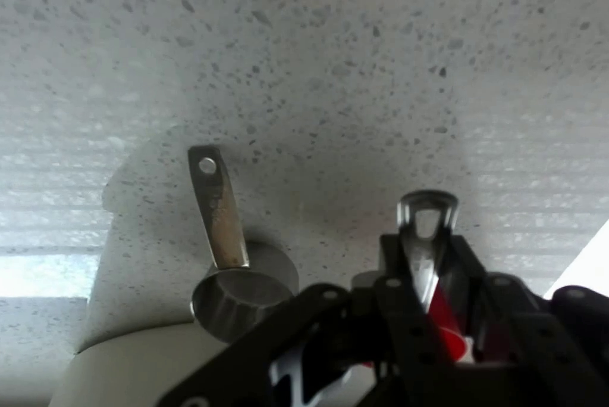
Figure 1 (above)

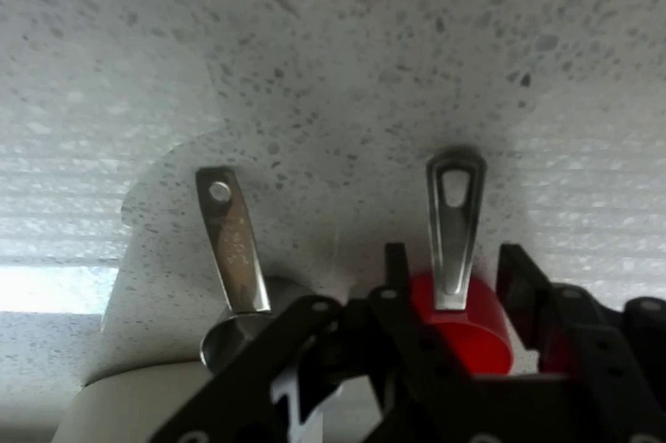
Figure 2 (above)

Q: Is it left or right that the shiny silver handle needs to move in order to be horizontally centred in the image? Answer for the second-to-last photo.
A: Right.
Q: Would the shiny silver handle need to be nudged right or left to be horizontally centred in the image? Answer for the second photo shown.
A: Left.
